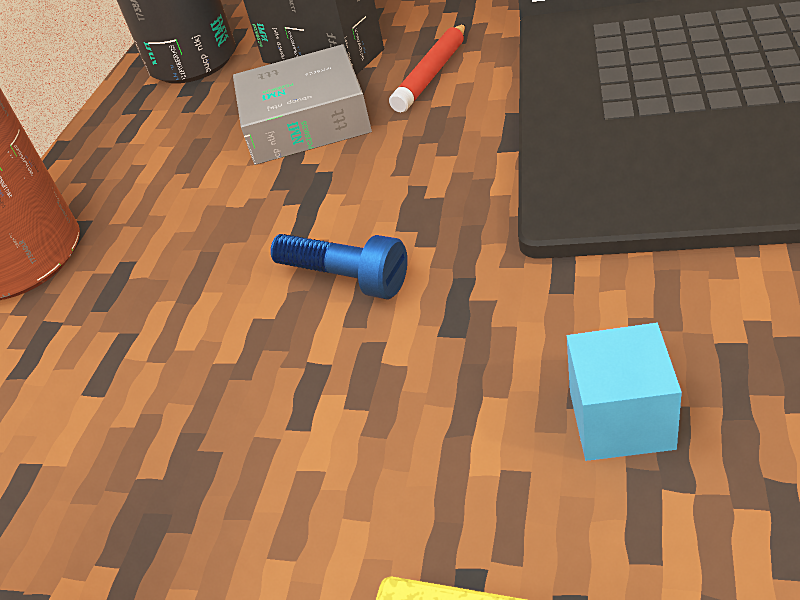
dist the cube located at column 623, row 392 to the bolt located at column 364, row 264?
5.7 inches.
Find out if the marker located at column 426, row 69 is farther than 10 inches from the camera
Yes.
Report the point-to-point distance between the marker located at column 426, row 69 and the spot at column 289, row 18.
4.2 inches.
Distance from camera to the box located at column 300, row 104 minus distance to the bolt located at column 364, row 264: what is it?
4.4 inches.
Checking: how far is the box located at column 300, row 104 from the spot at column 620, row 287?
9.1 inches.
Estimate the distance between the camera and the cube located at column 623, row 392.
12.1 inches.
